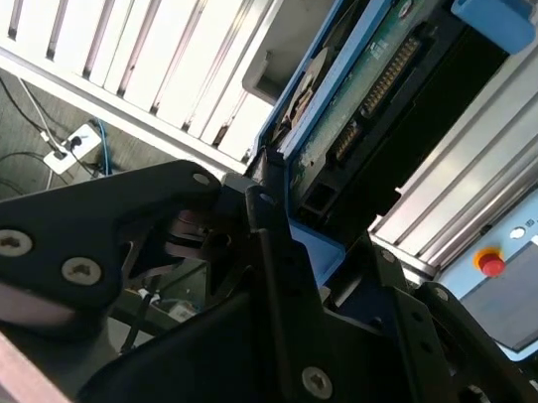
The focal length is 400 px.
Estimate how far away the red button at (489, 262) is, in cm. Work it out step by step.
Physical size ≈ 3.2 cm
Endpoints: (483, 255), (500, 275)
Apparent size = √((500 - 483)² + (275 - 255)²) = 26 px
Distance from the camera = focal length × physical size / apparent size = 400 × 3.2 / 26 = 49.2 cm
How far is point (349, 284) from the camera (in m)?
0.127
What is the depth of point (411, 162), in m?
0.118
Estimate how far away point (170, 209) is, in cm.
9.7
